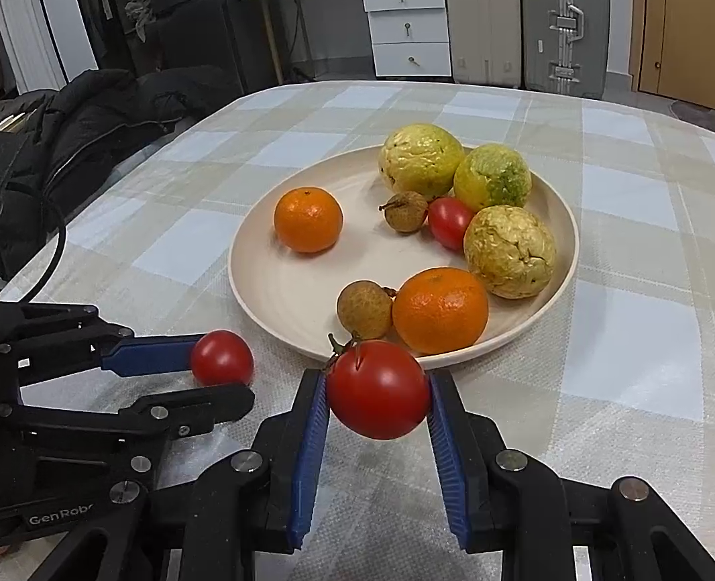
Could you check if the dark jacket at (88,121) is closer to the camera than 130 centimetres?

yes

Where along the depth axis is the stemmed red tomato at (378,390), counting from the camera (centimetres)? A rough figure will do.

11 centimetres from the camera.

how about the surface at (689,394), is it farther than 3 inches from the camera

yes

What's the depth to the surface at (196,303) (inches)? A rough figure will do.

It's 10 inches away.

